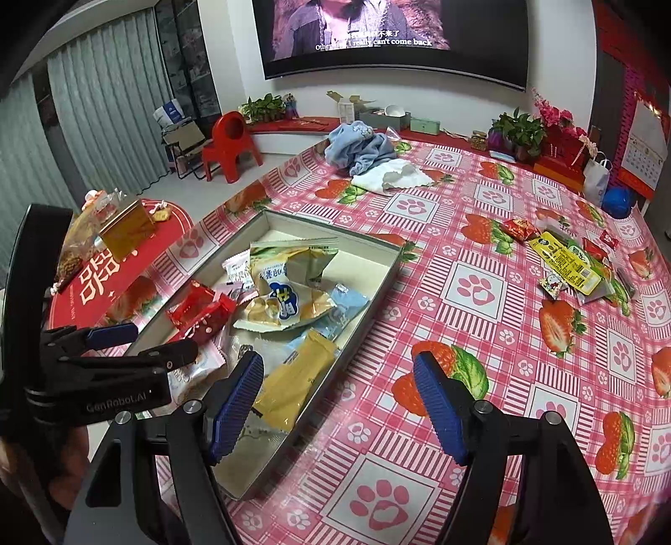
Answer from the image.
For this image, determine the depth of the spot at (440, 256). Use centimeters.
Answer:
about 30.8 centimeters
closer one? the spot at (247, 129) / the spot at (479, 176)
Answer:
the spot at (479, 176)
Tell me the distance from the camera to the spot at (137, 186). Use centimeters.
Answer:
about 210.6 centimeters
Let me know whether the spot at (321, 320) is farther from the camera than 50 centimeters. Yes or no?
Answer:
no
Between the spot at (543, 159) and the spot at (407, 498), what's closest to the camera?
Answer:
the spot at (407, 498)
Give an estimate of the distance between the spot at (479, 176) and the spot at (321, 320). Use centimeters.
Answer:
about 45.0 centimeters
